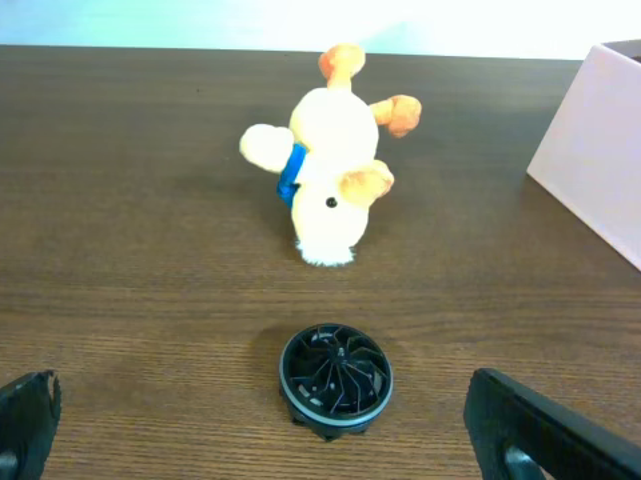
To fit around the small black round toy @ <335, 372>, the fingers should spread 5.0 cm.
